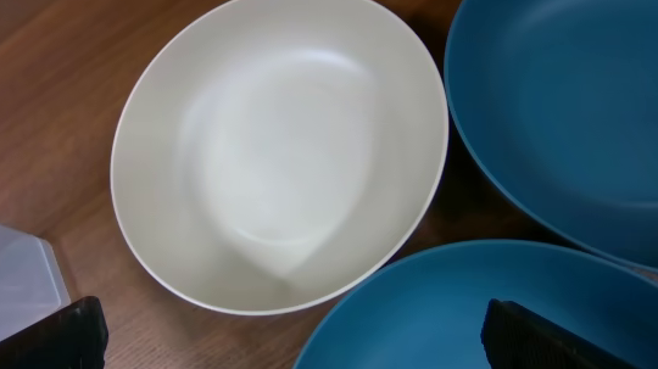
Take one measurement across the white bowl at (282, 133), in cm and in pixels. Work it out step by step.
Actual span ≈ 19.9 cm
Edge pixels: (134, 253), (423, 47)
Apparent span = √((423 − 134)² + (253 − 47)²) = 355 px
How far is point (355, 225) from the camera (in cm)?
23.9
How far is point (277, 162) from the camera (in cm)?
27.1
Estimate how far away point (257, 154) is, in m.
0.277
